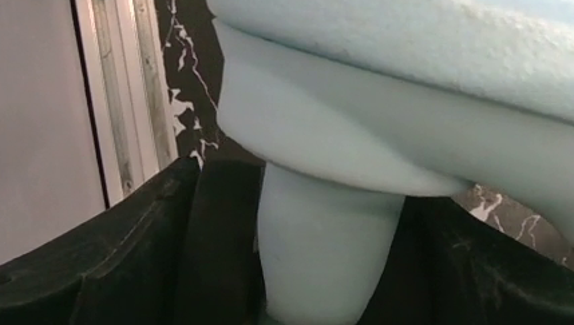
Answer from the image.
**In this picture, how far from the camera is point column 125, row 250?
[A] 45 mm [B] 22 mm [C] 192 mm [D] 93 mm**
D

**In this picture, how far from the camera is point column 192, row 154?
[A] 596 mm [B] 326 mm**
B

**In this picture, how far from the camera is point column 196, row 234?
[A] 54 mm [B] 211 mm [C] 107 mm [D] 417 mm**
C

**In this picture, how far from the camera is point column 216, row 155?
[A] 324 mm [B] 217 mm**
A

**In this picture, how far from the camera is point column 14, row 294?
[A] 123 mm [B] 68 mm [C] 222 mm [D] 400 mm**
B

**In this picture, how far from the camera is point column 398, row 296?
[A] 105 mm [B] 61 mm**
A

